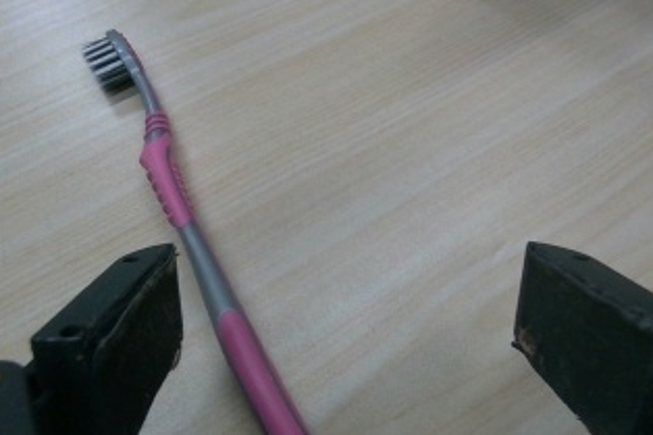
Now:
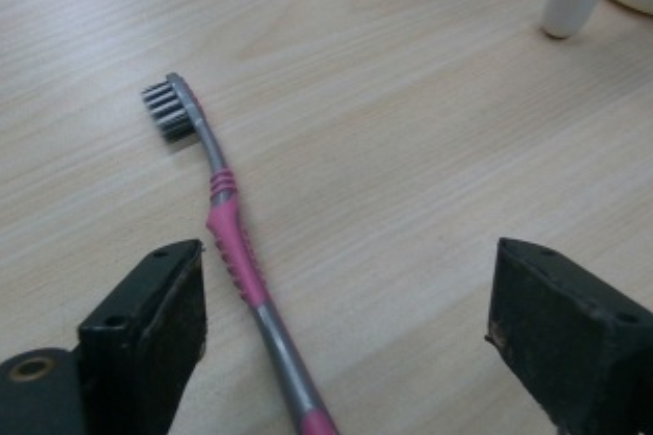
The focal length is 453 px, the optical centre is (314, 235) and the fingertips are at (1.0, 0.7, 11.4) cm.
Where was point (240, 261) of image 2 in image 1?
[167, 188]
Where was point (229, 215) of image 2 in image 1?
[160, 150]
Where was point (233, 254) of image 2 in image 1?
[162, 183]
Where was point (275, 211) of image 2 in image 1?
[209, 150]
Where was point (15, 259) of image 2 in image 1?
out of view
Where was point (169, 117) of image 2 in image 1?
[107, 68]
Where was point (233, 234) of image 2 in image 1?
[163, 166]
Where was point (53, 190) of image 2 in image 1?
out of view
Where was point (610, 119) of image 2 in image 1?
[525, 58]
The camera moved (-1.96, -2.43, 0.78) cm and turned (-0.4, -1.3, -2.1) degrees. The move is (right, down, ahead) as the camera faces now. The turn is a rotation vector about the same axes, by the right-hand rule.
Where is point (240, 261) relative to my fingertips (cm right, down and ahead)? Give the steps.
Match in image 1: (167, 188)
Lens distortion: small
Without the rotation = (167, 188) rotated by (0.4, 1.3, 2.1) degrees = (180, 180)
Shift in y = 180 - 261 = -81 px
Pixels from centre = 180 - 235 = -55 px
Depth = (focal length * move down - pixels from centre * move ahead) / shift = (453 * (-2.43) - (-55) * 0.78) / (-81) = (-1100.79 - (-42.9)) / (-81) = -1057.89 / (-81) = 13.1 cm
Right of the camera = (x - centre x) * depth / focal length = (240 - 314) * 13.1 / 453 = -2.1 cm
Down from the camera = (y - centre y) * depth / focal length = (261 - 235) * 13.1 / 453 = 0.8 cm
Offset = (right, down, depth) - fingertips = (-2.1, 0.8, 13.1) - (1.0, 0.7, 11.4) = (-3.1, 0.1, 1.7) cm
Between the fingers? no
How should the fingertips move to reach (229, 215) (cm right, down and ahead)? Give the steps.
Match in image 1: (160, 150)
Lens distortion: small
Without the rotation = (160, 150) rotated by (0.4, 1.3, 2.1) degrees = (174, 142)
Shift in y = 142 - 215 = -73 px
Pixels from centre = 142 - 235 = -93 px
Depth = (focal length * move down - pixels from centre * move ahead) / shift = (453 * (-2.43) - (-93) * 0.78) / (-73) = (-1100.79 - (-72.54)) / (-73) = -1028.25 / (-73) = 14.1 cm
Right of the camera = (x - centre x) * depth / focal length = (229 - 314) * 14.1 / 453 = -2.6 cm
Down from the camera = (y - centre y) * depth / focal length = (215 - 235) * 14.1 / 453 = -0.6 cm
Offset = (right, down, depth) - fingertips = (-2.6, -0.6, 14.1) - (1.0, 0.7, 11.4) = (-3.6, -1.3, 2.7) cm
Between the fingers? no
